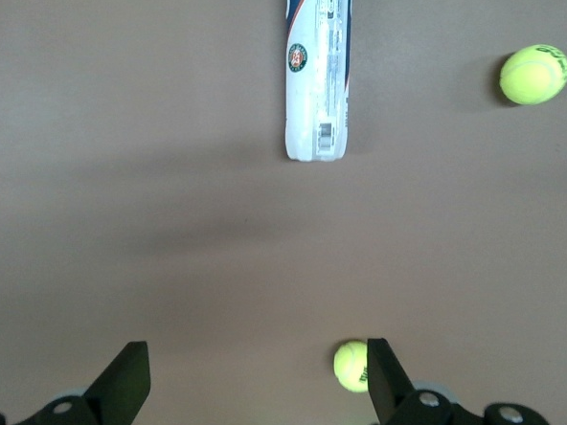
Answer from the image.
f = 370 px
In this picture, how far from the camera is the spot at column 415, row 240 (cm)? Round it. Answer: Approx. 53 cm
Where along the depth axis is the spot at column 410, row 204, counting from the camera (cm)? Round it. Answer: Approx. 52 cm
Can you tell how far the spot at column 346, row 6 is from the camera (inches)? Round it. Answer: Approx. 16 in
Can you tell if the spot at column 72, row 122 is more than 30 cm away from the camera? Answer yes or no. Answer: Yes
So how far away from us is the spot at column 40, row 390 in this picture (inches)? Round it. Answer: Approx. 24 in
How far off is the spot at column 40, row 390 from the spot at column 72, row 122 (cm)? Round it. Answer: Approx. 46 cm
